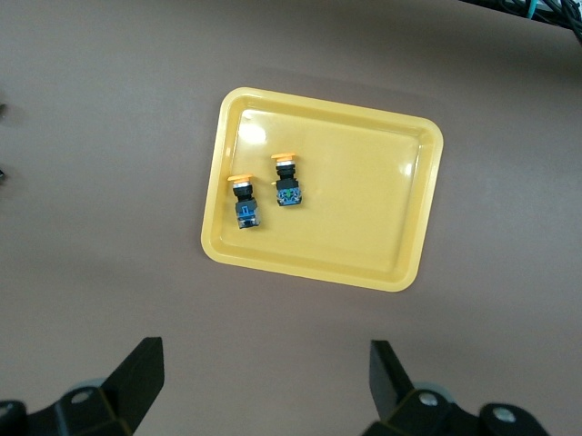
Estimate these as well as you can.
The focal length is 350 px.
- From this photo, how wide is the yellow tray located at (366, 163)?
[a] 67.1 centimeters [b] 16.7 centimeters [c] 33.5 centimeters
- [c]
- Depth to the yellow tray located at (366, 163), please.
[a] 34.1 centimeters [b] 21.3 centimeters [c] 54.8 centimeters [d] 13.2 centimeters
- [c]
